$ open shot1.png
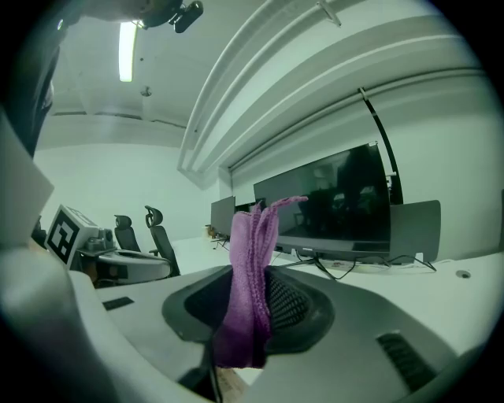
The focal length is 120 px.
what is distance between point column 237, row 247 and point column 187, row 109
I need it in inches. Around 119 inches.
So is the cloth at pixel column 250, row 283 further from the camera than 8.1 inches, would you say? No
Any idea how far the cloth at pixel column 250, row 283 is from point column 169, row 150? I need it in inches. The distance is about 106 inches.
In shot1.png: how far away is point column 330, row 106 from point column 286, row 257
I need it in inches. They're about 43 inches apart.
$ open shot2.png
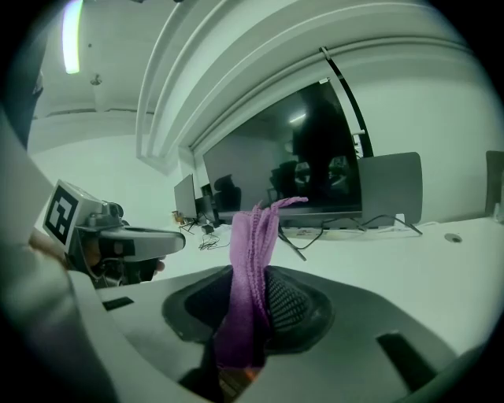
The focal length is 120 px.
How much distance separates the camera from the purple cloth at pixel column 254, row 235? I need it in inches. It's roughly 4 inches from the lens.
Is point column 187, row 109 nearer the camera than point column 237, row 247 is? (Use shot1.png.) No
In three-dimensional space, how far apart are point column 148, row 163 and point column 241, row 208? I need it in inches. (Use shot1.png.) Approximately 73 inches.
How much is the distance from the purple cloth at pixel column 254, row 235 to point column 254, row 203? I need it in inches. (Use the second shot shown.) The distance is about 14 inches.
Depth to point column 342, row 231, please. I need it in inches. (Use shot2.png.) Around 15 inches.
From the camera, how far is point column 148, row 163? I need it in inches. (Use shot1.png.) The camera is 64 inches from point column 148, row 163.
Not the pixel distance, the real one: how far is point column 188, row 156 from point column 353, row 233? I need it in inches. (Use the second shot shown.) About 72 inches.
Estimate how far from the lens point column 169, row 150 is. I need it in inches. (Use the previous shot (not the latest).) It's about 75 inches away.
